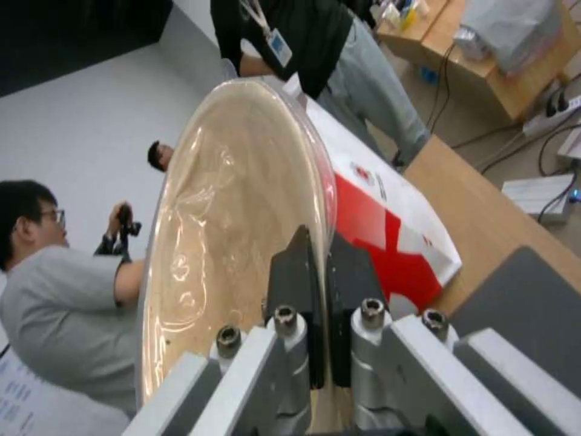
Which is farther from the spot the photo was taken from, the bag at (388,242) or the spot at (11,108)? The spot at (11,108) lies farther out.
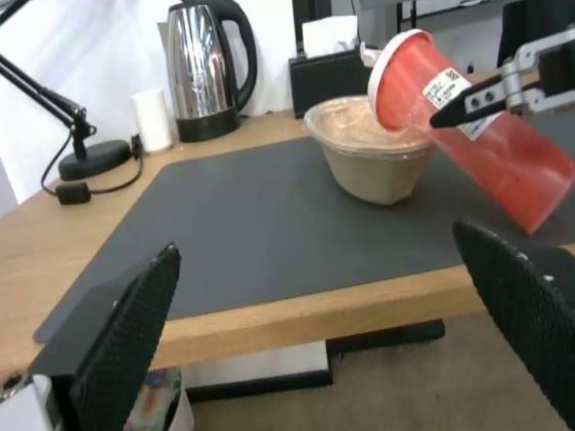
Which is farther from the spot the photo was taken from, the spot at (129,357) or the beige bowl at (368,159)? The beige bowl at (368,159) lies farther out.
